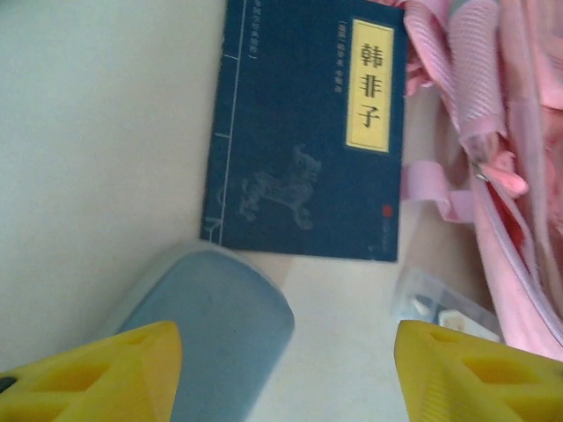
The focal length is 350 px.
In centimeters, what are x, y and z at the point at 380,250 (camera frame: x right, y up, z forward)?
(6.5, -2.6, 22.9)

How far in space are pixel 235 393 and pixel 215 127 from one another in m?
0.14

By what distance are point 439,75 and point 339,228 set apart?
13.7cm

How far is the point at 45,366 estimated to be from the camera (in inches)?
2.69

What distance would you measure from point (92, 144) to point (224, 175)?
0.230 ft

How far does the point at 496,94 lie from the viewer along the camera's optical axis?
227 millimetres

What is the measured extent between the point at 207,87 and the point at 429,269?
20.8 centimetres

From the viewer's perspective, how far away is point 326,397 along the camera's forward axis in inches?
8.74

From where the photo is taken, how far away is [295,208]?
0.696 ft

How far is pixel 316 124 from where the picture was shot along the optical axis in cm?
22.2

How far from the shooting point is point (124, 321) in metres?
0.15

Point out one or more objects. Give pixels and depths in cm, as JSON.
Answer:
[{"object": "book", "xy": [299, 176], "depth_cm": 21.5}]

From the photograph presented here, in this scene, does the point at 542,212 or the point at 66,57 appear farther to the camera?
the point at 542,212

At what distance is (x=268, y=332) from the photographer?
175 mm

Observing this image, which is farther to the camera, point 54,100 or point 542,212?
point 542,212

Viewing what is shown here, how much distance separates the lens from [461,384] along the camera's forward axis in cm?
6.1

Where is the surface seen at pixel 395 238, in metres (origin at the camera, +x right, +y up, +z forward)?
(0.076, -0.019, 0.233)
